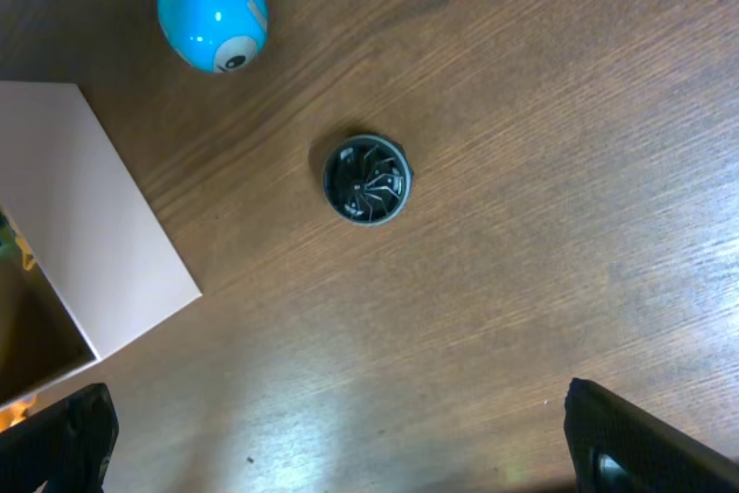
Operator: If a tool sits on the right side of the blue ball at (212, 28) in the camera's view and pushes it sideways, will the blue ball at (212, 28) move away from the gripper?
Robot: yes
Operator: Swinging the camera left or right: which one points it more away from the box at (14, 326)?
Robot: right
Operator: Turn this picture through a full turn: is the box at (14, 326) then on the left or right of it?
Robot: left
